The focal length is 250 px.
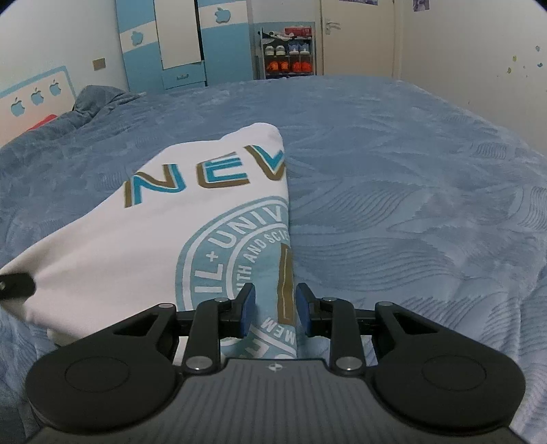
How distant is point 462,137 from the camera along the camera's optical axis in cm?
40.9

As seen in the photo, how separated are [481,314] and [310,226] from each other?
0.19 m

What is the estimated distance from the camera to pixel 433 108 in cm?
56.5

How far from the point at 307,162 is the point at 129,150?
464mm

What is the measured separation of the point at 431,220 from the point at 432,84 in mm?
1907

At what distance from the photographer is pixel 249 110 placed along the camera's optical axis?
2.112ft

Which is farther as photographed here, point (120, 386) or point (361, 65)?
point (361, 65)

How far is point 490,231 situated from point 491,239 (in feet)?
0.05

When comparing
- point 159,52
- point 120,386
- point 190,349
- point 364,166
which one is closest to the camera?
point 120,386

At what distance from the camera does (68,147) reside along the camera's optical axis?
66.8 cm

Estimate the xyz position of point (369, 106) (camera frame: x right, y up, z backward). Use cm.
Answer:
(25.1, 31.9, -57.5)

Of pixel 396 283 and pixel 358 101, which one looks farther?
pixel 358 101

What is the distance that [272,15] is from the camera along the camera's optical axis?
1.64 metres

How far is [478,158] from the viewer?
33.9 centimetres

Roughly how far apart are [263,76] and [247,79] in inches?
11.01

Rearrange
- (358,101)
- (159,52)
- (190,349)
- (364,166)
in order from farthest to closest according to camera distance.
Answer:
(159,52)
(358,101)
(364,166)
(190,349)

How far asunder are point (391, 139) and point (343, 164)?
0.14 metres

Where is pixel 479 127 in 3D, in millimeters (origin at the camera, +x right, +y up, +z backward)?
(530, 261, -452)

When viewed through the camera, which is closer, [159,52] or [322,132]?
[322,132]

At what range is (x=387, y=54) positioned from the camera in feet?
5.87

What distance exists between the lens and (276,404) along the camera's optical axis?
45 mm

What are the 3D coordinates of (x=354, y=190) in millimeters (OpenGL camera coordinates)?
(100, 48, -298)

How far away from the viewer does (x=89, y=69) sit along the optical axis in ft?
3.98
